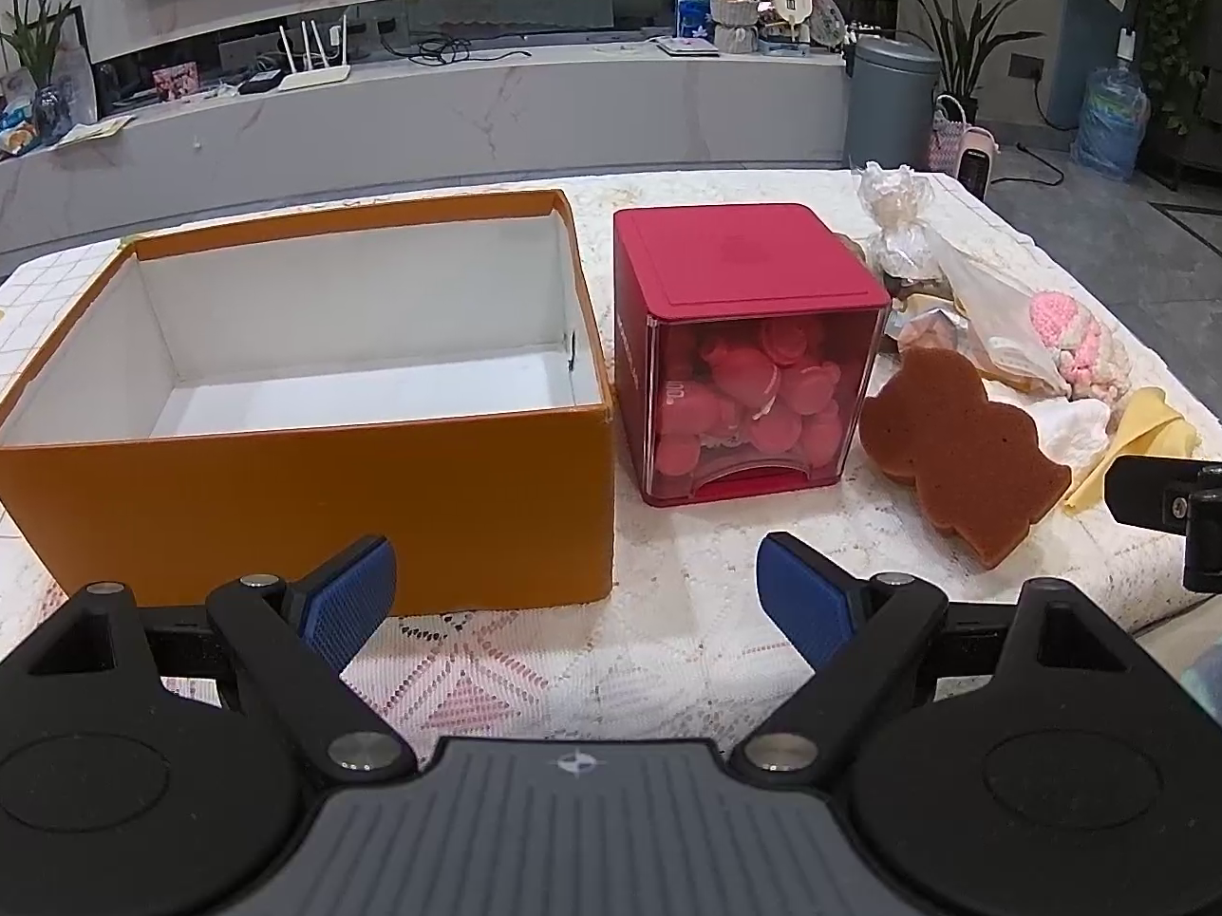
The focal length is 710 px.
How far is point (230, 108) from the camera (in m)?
1.645
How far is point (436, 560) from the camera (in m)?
0.283
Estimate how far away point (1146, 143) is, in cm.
197.6
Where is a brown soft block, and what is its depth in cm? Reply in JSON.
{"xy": [987, 485], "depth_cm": 30.1}
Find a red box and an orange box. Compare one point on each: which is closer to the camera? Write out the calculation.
Red box: at (750, 322), depth ≈ 31.3 cm
Orange box: at (253, 395), depth ≈ 44.0 cm
Compare the depths: 31.3 < 44.0
Answer: red box
